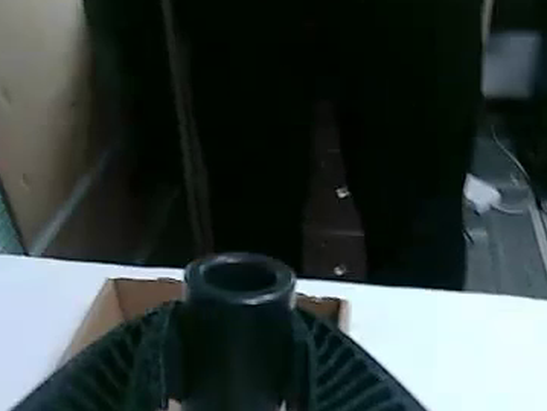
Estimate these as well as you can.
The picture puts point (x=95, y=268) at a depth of 0.52 m.
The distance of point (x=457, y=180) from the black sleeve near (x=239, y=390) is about 0.82 m.
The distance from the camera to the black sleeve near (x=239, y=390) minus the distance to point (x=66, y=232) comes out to -1.30 m.
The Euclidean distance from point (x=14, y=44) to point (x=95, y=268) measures 0.85 m.
